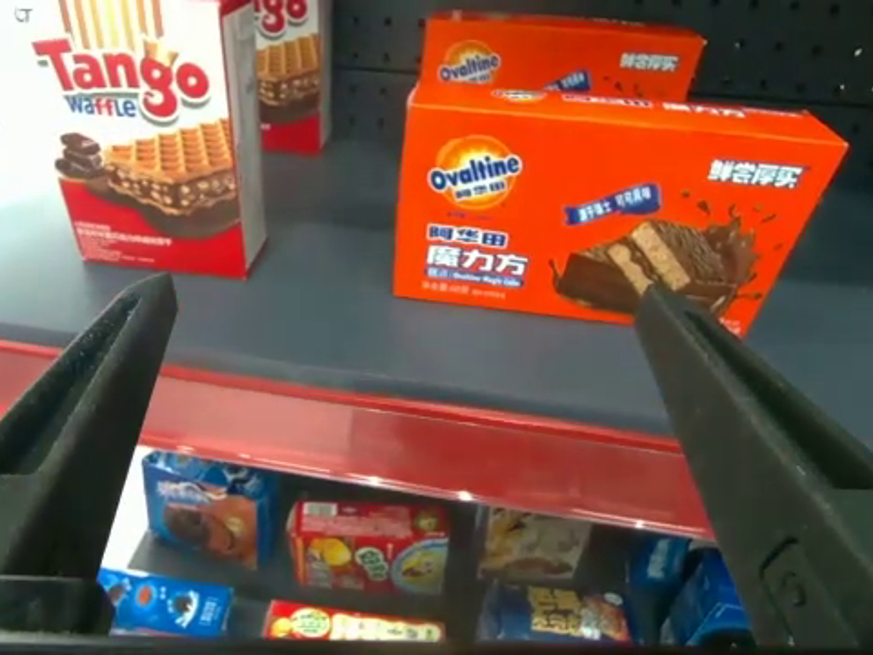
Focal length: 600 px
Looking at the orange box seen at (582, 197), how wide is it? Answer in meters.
0.100 metres.
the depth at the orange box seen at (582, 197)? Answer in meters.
0.258 metres.
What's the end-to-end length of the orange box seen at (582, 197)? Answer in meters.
0.171 metres.
